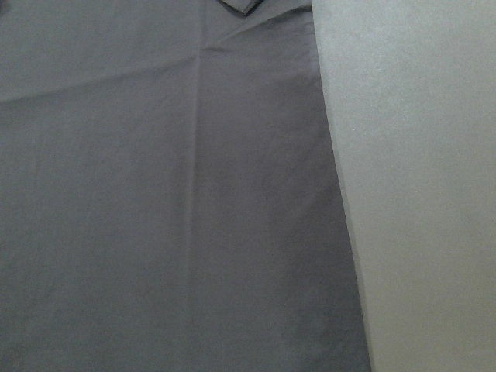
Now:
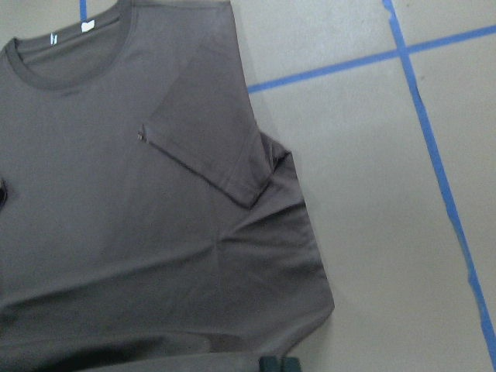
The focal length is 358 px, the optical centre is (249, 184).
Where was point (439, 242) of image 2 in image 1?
out of view
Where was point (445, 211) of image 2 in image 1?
out of view
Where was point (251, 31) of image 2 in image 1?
out of view
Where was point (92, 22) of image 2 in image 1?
out of view
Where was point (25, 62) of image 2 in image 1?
out of view
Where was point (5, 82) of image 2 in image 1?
out of view
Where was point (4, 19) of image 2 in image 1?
out of view
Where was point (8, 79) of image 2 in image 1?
out of view
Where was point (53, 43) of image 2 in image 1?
out of view
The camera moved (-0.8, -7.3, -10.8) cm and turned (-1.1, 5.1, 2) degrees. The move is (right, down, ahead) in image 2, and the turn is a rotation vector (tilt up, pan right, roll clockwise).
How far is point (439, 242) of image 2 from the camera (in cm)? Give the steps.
Match in image 1: out of view, so can't triangulate
Depth ≈ 36.5 cm
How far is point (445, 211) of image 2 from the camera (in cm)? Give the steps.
Match in image 1: out of view, so can't triangulate
Depth ≈ 37.0 cm
